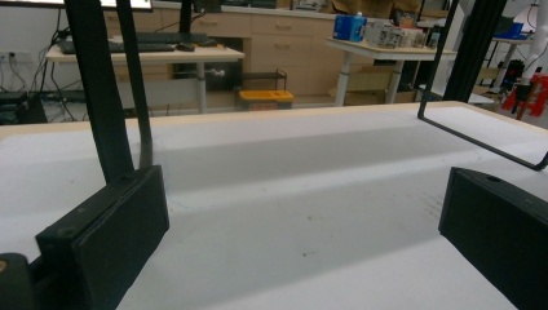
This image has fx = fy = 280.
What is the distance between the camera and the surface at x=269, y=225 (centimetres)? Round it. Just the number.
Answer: 23
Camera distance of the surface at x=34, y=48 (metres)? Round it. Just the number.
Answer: 2.10
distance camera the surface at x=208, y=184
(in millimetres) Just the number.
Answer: 284
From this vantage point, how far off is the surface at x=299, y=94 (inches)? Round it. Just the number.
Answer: 89
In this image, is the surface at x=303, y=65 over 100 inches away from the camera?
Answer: No.
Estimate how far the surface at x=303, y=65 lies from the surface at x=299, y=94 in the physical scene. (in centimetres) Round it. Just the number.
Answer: 23
